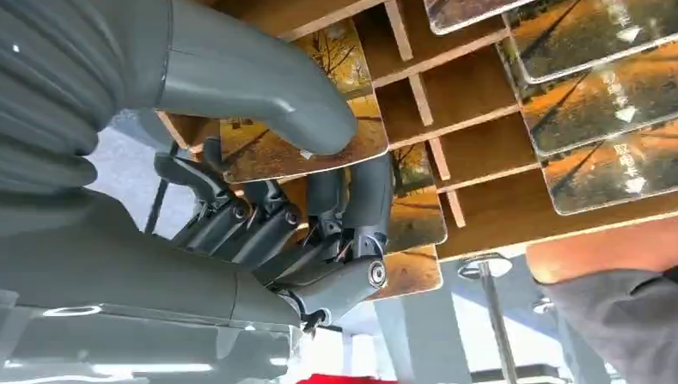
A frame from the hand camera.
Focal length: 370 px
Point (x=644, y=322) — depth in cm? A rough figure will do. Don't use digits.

thirty-six centimetres

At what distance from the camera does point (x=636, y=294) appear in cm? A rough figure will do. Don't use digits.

thirty-seven centimetres

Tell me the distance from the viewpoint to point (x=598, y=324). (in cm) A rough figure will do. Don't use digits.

thirty-eight centimetres

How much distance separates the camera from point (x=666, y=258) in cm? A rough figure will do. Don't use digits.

thirty-six centimetres

